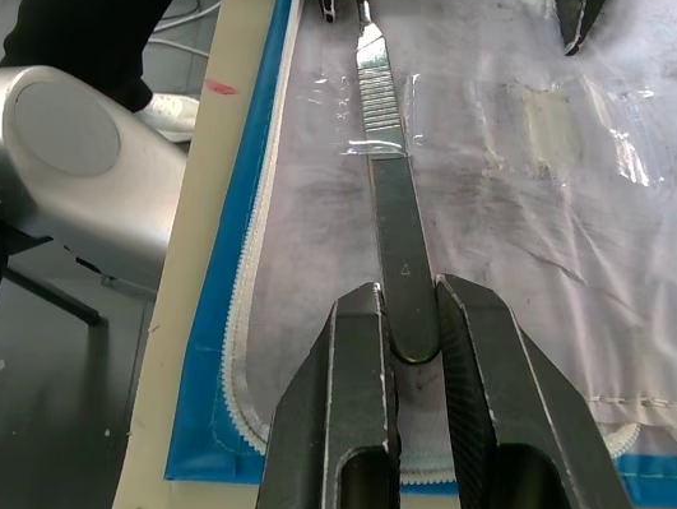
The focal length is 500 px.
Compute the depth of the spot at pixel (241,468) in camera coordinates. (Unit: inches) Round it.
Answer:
4 inches
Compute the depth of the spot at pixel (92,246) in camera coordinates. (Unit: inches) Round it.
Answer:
12 inches
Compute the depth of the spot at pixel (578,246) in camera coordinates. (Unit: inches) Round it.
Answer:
4 inches
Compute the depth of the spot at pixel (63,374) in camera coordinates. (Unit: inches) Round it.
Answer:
33 inches
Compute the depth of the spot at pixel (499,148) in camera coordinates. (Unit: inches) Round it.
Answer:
5 inches
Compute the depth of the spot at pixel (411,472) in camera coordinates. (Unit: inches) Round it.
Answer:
3 inches
